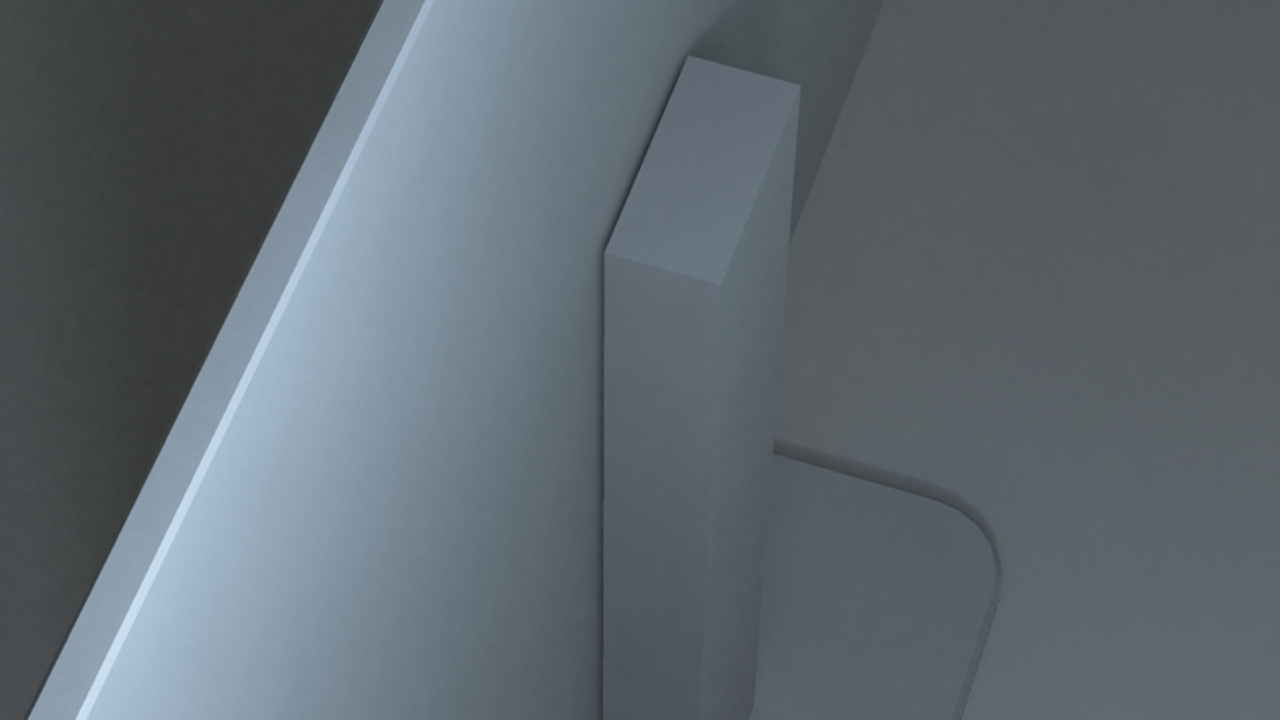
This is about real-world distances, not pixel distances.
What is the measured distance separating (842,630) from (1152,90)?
0.746ft

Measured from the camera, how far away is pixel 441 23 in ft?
1.805

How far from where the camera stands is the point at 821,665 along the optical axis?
3.198 ft

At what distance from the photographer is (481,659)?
0.719m

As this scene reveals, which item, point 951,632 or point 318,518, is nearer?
point 318,518

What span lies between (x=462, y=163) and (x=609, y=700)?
309 millimetres

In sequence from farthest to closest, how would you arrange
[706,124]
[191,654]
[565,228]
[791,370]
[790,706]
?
[791,370]
[790,706]
[706,124]
[565,228]
[191,654]

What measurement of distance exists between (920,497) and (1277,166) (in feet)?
0.569

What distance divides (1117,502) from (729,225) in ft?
1.066

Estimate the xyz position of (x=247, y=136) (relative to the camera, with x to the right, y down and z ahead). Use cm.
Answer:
(-12.2, -6.9, 109.0)

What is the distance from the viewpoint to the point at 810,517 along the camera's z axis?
100.2 cm

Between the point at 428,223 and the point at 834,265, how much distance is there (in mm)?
496

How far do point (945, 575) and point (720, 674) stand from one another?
0.427 ft

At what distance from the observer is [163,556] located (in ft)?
1.592

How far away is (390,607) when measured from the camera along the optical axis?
0.627 meters

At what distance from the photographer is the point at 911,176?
42.69 inches

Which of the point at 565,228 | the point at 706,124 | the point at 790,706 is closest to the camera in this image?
the point at 565,228

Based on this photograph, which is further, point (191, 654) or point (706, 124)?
point (706, 124)

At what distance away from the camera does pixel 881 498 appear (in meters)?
1.006

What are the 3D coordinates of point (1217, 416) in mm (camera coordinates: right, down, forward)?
(170, 17, 1035)

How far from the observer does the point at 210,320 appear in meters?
1.051

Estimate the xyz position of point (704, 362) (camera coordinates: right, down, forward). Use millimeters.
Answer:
(14, 1, 740)

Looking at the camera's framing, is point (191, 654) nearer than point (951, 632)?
Yes
